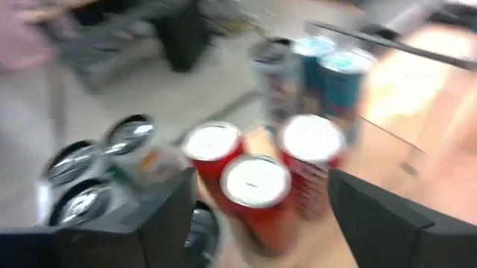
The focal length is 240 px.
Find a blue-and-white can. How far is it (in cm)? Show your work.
Location: (311, 48)
Edges: (301, 104), (316, 35)
Apparent span = √((316 - 301)² + (104 - 35)²) = 71 px
Real span ≈ 9.5 cm
Distance from the camera = focal length · real span / apparent span = 240 · 9.5 / 71 = 32.1 cm
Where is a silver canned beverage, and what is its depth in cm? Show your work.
Location: (276, 63)
Edges: (260, 89), (297, 82)
Apparent span = √((297 - 260)² + (89 - 82)²) = 38 px
Real span ≈ 4.6 cm
Distance from the camera = focal length · real span / apparent span = 240 · 4.6 / 38 = 29.1 cm
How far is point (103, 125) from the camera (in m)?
2.085
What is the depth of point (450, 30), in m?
0.548
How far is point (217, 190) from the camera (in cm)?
25.8
